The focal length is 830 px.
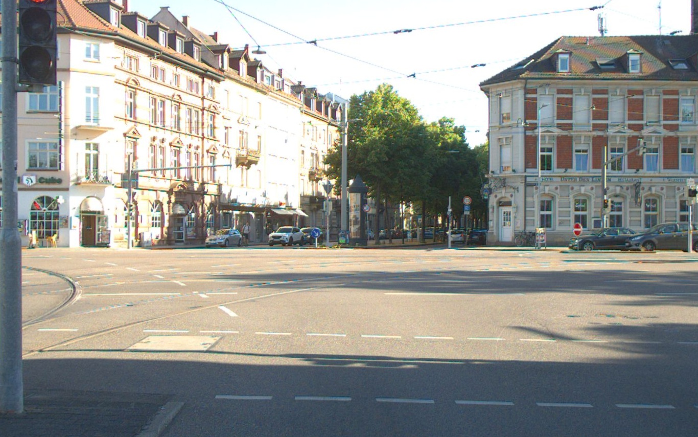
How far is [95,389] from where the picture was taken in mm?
7174

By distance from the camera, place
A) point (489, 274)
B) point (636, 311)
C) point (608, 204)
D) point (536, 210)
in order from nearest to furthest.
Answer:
point (636, 311)
point (489, 274)
point (608, 204)
point (536, 210)

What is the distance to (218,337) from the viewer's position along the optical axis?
10.1 m

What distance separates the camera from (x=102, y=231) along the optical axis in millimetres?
58346

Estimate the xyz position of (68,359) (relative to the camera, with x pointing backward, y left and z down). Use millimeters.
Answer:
(-8486, 2883, 1382)

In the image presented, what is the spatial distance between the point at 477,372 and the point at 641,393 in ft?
5.38

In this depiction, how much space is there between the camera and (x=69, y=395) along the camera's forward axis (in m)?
6.87

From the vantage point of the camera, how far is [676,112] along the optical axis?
5811cm

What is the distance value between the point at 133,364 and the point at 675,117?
56376 mm

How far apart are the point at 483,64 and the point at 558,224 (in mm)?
37109

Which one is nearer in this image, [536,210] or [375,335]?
[375,335]

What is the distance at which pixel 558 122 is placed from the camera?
5787 centimetres

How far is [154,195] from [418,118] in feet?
75.5

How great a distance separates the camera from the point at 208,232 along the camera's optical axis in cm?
7469

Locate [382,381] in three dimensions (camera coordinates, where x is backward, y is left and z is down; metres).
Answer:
(-7.86, -0.32, 1.48)

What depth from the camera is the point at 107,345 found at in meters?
9.47

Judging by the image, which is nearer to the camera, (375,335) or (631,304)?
(375,335)

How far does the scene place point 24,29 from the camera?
6.06 meters

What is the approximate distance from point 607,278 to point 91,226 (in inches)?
2012

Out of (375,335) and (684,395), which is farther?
(375,335)

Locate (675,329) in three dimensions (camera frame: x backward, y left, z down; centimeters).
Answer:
(-1199, -476, 154)

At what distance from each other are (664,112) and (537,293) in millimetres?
45689

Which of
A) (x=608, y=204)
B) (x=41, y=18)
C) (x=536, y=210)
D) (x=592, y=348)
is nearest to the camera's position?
(x=41, y=18)
